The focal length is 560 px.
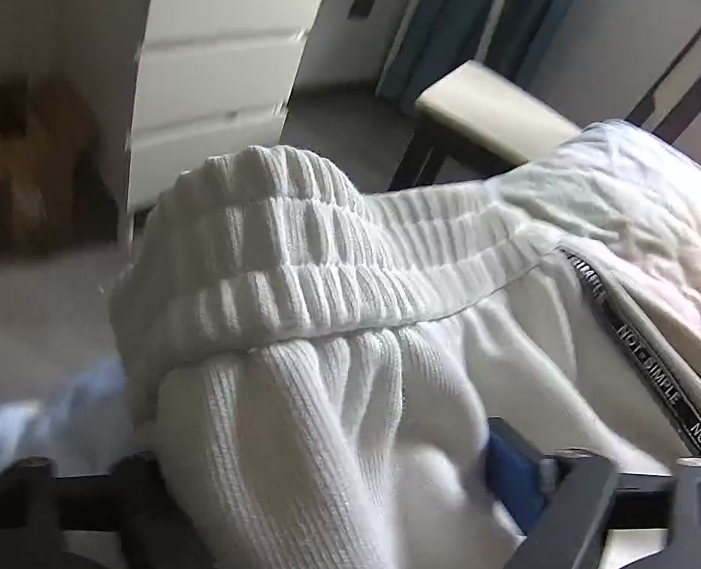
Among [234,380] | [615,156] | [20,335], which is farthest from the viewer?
[20,335]

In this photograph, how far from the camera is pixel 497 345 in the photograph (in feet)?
0.617

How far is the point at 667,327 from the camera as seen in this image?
22.0 centimetres

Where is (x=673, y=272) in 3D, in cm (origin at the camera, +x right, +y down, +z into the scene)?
(22.5, -0.9, 34.4)

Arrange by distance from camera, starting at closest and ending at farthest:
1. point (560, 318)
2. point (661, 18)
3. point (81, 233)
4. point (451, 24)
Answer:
point (560, 318), point (81, 233), point (661, 18), point (451, 24)

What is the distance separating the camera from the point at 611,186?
1.354ft

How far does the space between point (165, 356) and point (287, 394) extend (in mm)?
27

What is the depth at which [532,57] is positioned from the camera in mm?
1608

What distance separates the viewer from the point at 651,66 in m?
1.453

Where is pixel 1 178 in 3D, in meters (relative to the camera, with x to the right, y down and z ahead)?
(-0.652, -0.201, 0.886)

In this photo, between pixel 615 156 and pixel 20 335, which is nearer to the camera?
pixel 615 156

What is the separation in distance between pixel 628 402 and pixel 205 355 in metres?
0.173

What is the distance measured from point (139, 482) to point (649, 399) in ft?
0.655

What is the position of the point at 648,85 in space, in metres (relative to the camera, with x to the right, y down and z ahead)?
(0.918, -0.624, 1.478)

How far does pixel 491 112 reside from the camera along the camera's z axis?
106.3 cm

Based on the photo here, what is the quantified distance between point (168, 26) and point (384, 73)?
122.2 centimetres

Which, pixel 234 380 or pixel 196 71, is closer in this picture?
pixel 234 380

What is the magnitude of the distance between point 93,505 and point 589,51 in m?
1.865

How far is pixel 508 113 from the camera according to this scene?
1091 millimetres

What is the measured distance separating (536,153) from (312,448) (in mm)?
1003

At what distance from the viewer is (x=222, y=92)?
98.0cm

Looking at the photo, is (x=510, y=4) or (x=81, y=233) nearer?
(x=81, y=233)

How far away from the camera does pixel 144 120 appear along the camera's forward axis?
2.953 ft
